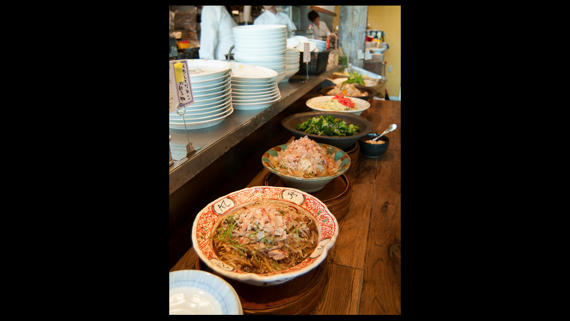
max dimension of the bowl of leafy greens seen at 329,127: 34.8 centimetres.
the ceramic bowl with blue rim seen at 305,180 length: 25.3 centimetres.
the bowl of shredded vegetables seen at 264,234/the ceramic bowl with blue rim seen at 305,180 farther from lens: The ceramic bowl with blue rim.
